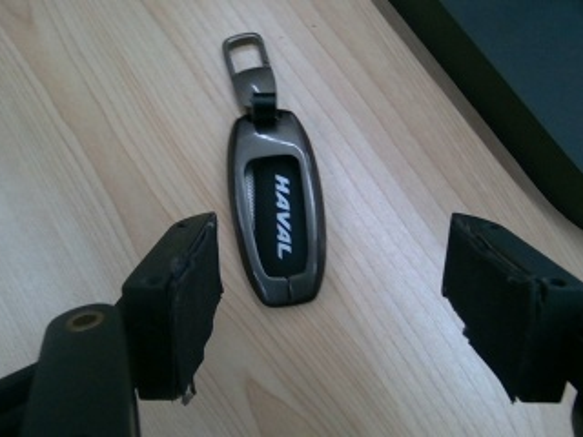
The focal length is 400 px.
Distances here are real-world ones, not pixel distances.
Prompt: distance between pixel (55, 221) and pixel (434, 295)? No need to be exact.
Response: 18 cm

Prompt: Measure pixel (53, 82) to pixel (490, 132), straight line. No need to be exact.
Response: 22 cm

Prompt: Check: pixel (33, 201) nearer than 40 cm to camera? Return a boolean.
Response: true

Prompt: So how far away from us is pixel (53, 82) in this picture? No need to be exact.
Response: 20 cm

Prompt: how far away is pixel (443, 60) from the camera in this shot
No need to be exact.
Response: 20 cm

